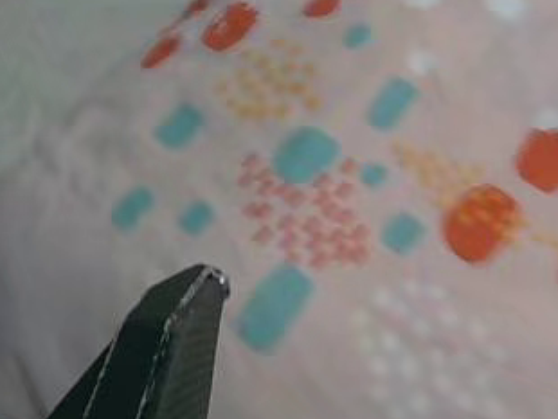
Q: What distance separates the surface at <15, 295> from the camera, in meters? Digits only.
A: 0.356
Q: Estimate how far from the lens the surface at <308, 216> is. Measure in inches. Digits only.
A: 12.5
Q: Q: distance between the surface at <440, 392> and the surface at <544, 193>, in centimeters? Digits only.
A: 9.5
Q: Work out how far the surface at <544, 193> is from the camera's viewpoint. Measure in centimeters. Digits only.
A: 30.1
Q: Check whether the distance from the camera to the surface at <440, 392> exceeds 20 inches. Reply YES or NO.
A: NO
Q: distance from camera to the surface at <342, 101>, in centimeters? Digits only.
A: 34.0
